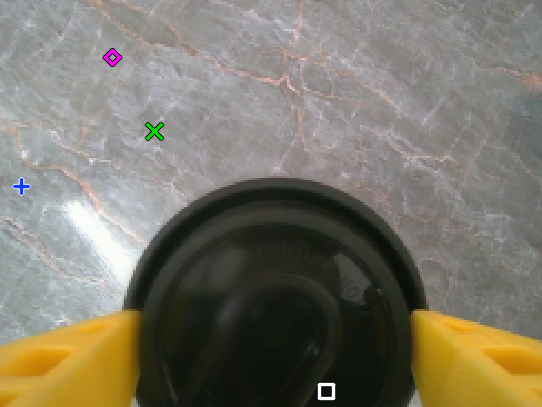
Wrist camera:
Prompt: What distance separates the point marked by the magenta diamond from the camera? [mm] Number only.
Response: 195

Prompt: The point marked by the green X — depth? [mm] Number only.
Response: 193

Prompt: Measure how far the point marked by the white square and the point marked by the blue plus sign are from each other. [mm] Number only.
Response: 200

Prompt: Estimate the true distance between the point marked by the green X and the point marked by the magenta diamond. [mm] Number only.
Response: 52

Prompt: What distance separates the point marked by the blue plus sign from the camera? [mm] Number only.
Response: 191

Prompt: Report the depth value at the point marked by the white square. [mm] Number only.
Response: 90

